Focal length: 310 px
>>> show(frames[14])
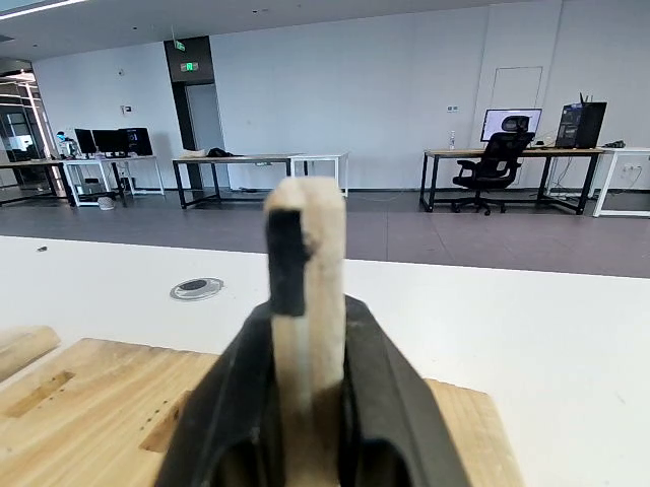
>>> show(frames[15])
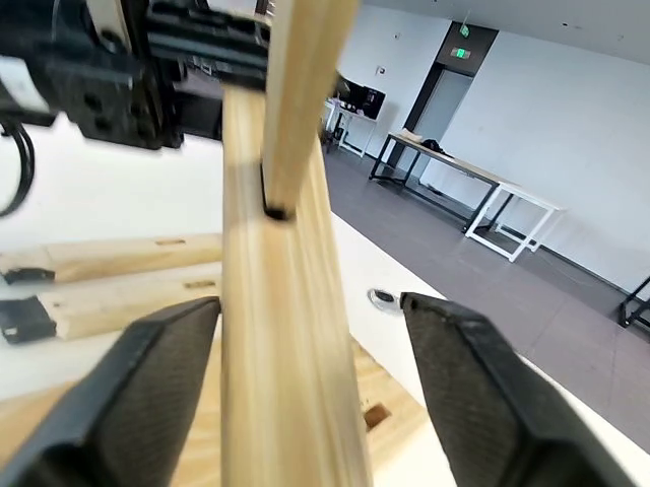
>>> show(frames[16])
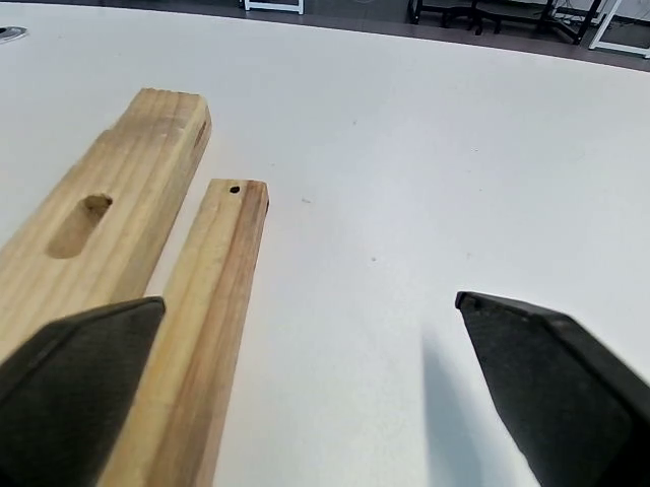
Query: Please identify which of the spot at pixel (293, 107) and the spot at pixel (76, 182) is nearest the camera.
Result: Looking at the spot at pixel (293, 107) and the spot at pixel (76, 182), the camera sits closer to the spot at pixel (76, 182).
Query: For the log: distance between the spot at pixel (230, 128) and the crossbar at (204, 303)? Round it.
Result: Measured in 3D, the distance from the spot at pixel (230, 128) to the crossbar at (204, 303) is 14 centimetres.
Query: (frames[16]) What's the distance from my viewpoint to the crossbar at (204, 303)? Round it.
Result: The distance between the camera and the crossbar at (204, 303) comes out to 11 centimetres.
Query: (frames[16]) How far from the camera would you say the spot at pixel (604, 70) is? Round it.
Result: Relative to the camera, the spot at pixel (604, 70) sits at a depth of 29 centimetres.
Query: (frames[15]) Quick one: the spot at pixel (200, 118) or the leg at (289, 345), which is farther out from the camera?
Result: Depth comparison of the leg at (289, 345) and the spot at pixel (200, 118): the farther is the spot at pixel (200, 118).
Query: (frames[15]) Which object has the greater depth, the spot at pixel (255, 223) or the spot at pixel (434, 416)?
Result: Of the spot at pixel (255, 223) and the spot at pixel (434, 416), the more distant from the viewpoint is the spot at pixel (255, 223).
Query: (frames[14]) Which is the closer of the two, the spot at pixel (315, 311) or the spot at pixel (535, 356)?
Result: Of the spot at pixel (315, 311) and the spot at pixel (535, 356), the one in front from the camera's view is the spot at pixel (315, 311).
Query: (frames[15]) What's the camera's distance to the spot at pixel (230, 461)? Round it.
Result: The spot at pixel (230, 461) sits 8 centimetres from the camera.
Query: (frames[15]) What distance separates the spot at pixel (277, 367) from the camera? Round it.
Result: Measured from the camera, the spot at pixel (277, 367) is 9 centimetres away.
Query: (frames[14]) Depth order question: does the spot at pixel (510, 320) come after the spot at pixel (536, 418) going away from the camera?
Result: yes
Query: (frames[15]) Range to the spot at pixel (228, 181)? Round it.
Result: The distance between the camera and the spot at pixel (228, 181) comes out to 11 centimetres.
